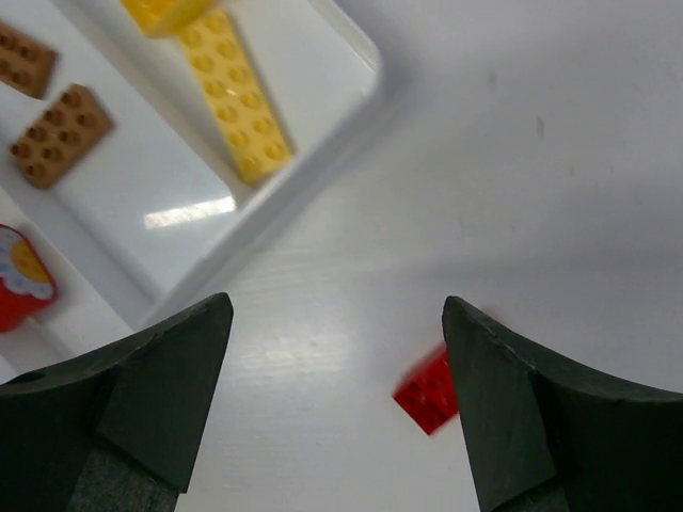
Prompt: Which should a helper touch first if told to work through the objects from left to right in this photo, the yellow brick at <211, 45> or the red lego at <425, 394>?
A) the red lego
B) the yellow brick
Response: B

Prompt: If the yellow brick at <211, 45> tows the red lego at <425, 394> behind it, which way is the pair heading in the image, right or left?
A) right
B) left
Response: B

